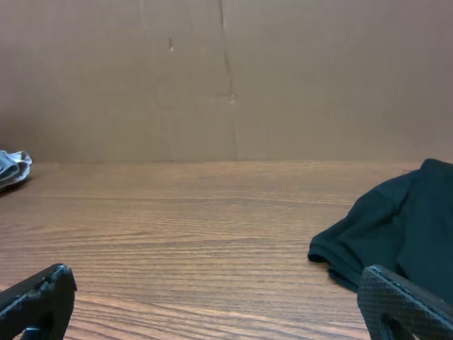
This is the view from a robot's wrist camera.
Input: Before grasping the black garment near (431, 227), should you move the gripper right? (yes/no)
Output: Yes
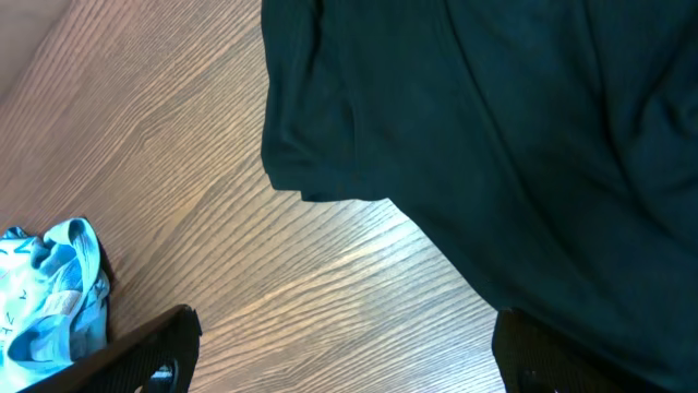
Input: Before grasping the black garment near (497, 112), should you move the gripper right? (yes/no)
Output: Yes
